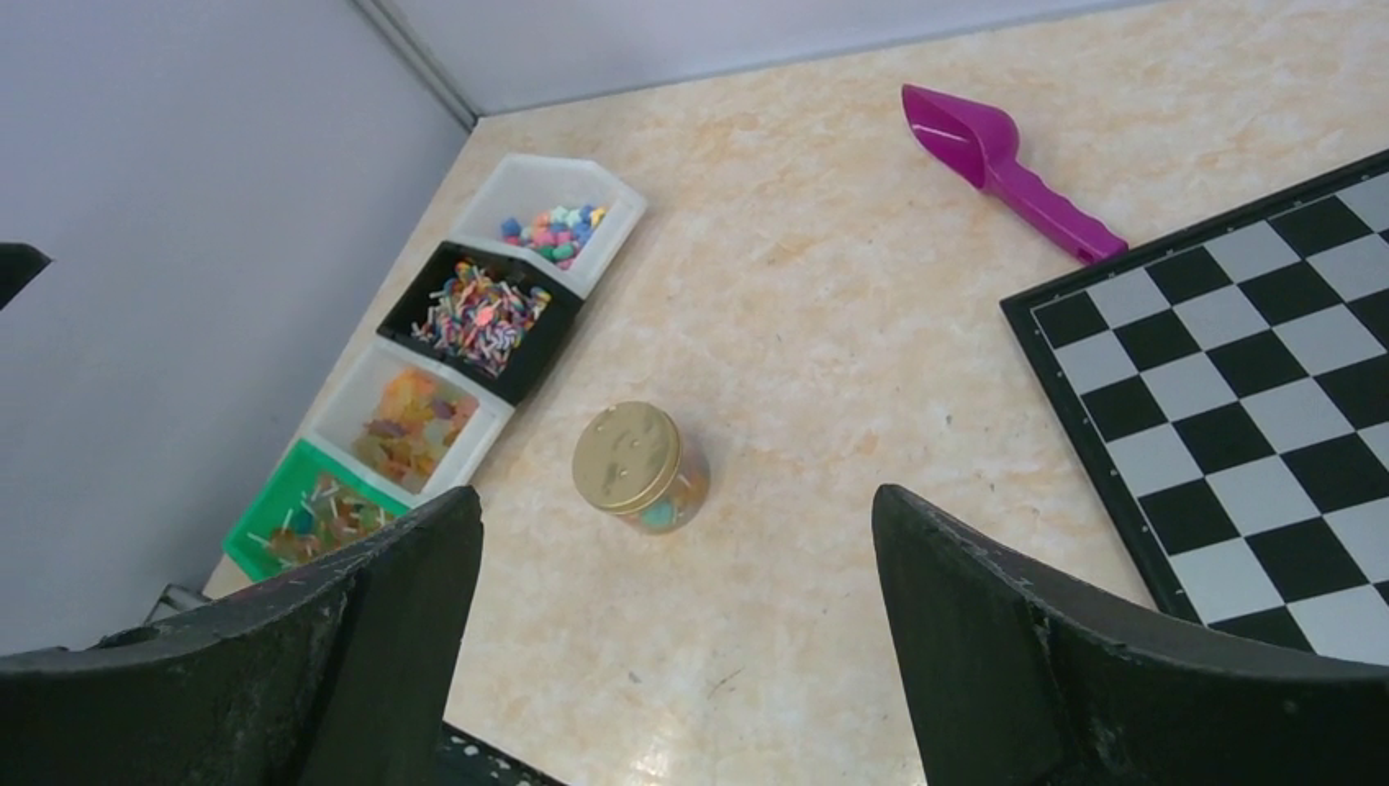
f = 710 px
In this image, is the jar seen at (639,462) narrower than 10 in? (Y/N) Y
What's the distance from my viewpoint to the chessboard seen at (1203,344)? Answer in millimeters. Estimated at 413 mm.
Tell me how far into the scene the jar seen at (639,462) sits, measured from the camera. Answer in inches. The jar seen at (639,462) sits about 19.6 in away.
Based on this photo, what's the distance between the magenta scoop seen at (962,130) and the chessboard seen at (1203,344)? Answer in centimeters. Looks like 23.2 cm.
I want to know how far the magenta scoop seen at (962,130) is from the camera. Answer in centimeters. That's 53.5 cm.
